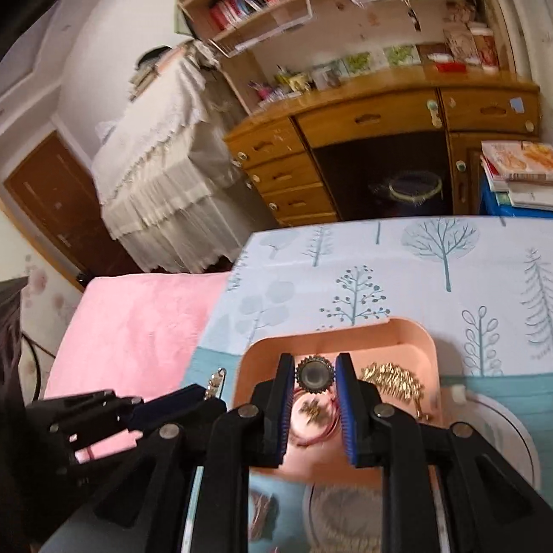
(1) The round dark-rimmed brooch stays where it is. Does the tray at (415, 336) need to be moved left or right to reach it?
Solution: Left
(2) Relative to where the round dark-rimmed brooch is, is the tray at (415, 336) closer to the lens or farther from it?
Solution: Farther
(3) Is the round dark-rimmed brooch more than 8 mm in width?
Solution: Yes
